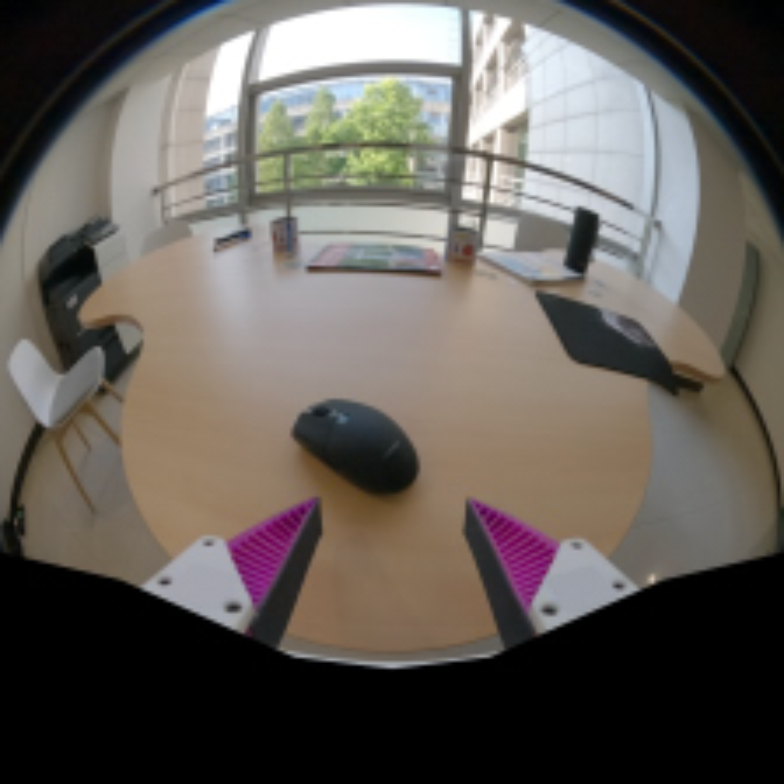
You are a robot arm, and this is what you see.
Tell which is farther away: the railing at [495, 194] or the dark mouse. railing
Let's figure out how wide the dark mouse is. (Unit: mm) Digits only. 56
